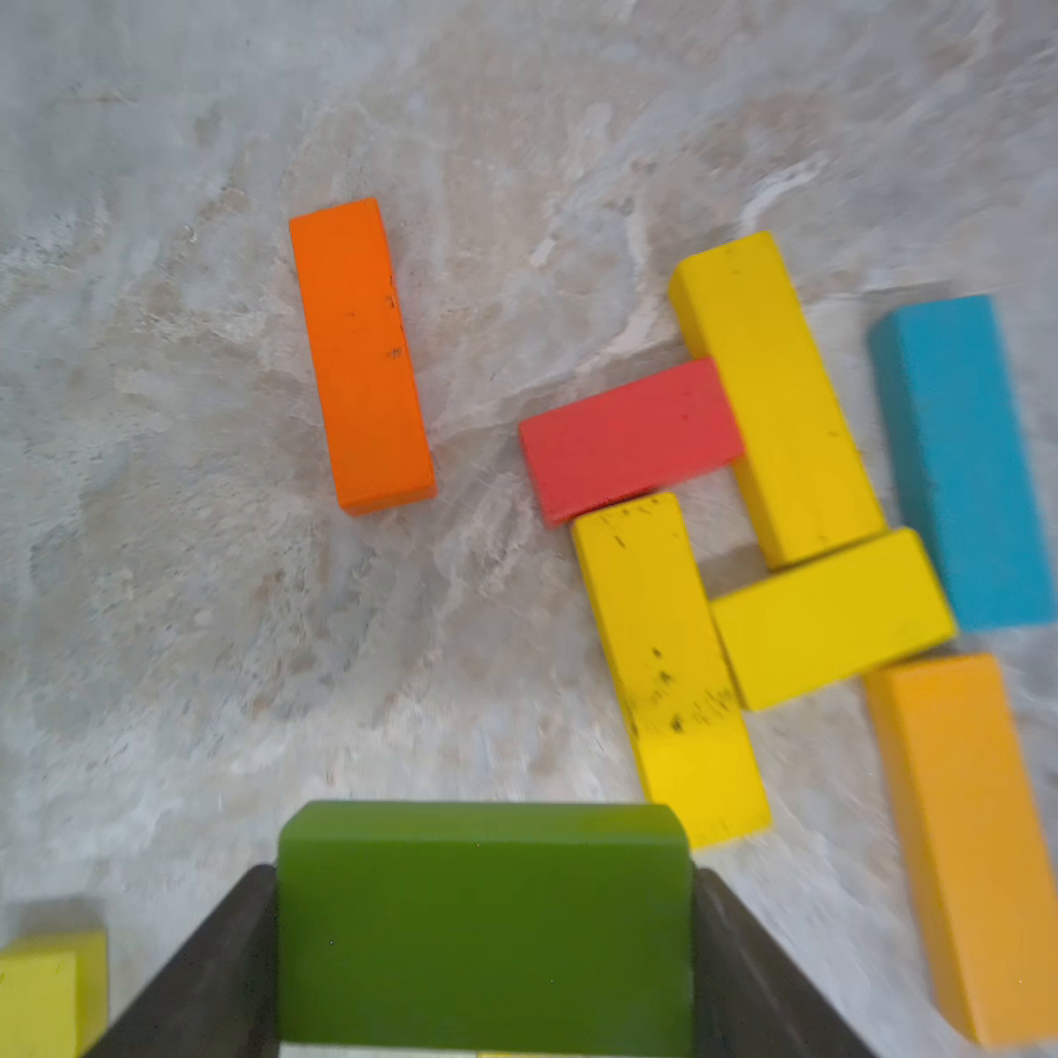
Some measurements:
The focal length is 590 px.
Tell me how wide the red block at <629, 438> is. -> 2.9 centimetres
Of the amber bar at <977, 844> and the green block at <483, 923>, which one is farther from the camera? -> the amber bar
For the orange block at <364, 354>, is its width over 1.7 centimetres? -> yep
Work out how far the orange block at <364, 354> is from the camera's viewpoint. -> 17.3 centimetres
